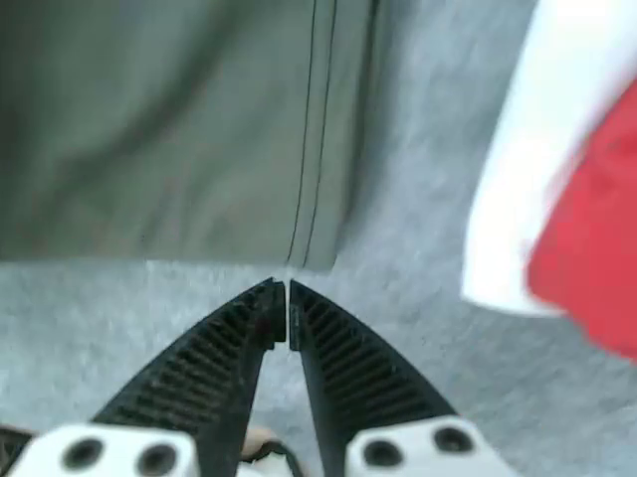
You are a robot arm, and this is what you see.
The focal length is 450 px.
Operator: Tell me the distance from the viewpoint to the spot at pixel (588, 182). I need it in mm. Return JSON.
Robot: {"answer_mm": 158}
Operator: whats closer to the camera the spot at pixel (520, 226) or the spot at pixel (212, 381)
Return JSON.
Robot: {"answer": "spot at pixel (212, 381)"}
Operator: How much farther than the spot at pixel (613, 233) is the spot at pixel (467, 128) from the camera? I need it in mm. Return JSON.
Robot: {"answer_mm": 26}
Operator: At what distance from the camera does the spot at pixel (323, 79) appear? I need it in mm. Return JSON.
Robot: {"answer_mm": 172}
Operator: What's the distance to the spot at pixel (97, 223) from the camera position? I need it in mm. Return JSON.
Robot: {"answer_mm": 209}
